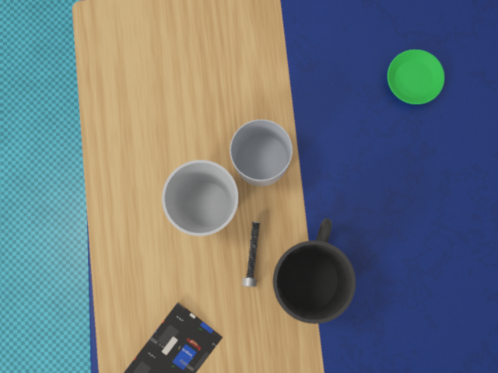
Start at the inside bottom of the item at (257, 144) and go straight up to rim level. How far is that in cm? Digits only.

6.9

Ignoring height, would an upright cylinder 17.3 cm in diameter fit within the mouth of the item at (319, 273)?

no

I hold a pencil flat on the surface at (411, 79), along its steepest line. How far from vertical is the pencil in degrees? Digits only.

90

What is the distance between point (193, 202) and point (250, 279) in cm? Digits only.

11.9

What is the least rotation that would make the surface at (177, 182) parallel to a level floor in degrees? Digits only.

80

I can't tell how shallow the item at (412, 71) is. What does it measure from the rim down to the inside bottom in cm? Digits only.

1.0

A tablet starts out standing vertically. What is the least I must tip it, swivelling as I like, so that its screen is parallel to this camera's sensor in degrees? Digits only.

83

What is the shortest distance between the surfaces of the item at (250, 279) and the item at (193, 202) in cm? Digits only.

2.9

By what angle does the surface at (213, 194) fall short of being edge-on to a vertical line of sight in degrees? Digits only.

90

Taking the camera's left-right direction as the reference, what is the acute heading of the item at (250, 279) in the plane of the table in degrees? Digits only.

84

